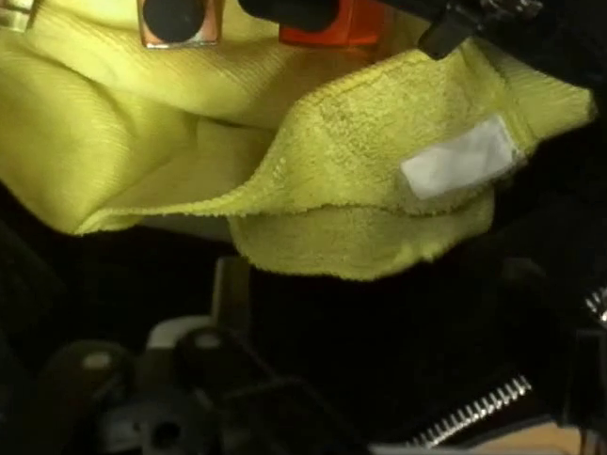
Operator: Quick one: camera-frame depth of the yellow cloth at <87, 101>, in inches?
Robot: Roughly 9.6 in from the viewpoint.
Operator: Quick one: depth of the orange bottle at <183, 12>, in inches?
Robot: Roughly 8.0 in from the viewpoint.
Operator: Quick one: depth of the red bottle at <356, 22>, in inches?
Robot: Roughly 8.8 in from the viewpoint.
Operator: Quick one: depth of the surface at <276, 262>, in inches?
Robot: Roughly 9.3 in from the viewpoint.
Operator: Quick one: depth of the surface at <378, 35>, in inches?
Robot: Roughly 9.1 in from the viewpoint.
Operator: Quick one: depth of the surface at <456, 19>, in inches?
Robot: Roughly 7.7 in from the viewpoint.
